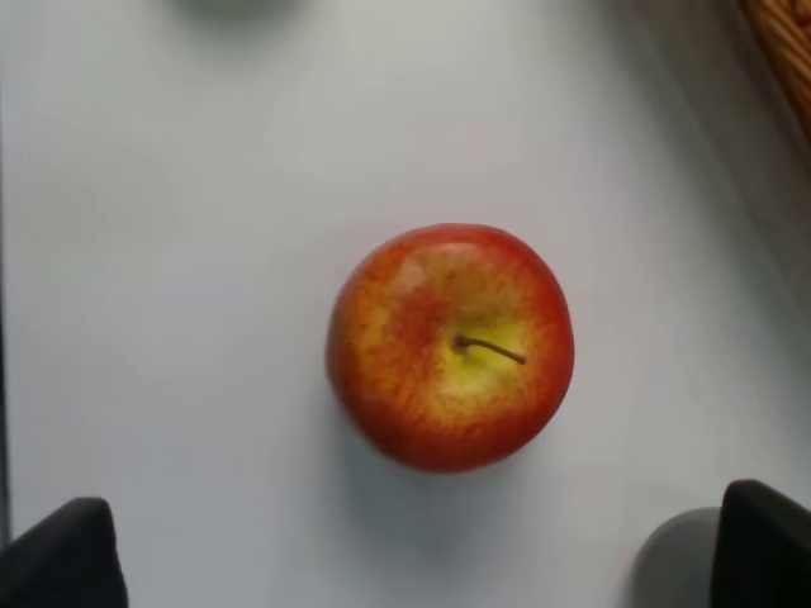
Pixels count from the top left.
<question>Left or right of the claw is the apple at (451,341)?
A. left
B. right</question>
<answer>B.</answer>
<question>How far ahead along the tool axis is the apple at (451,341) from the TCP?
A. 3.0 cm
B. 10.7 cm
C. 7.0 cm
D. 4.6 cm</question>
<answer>B.</answer>
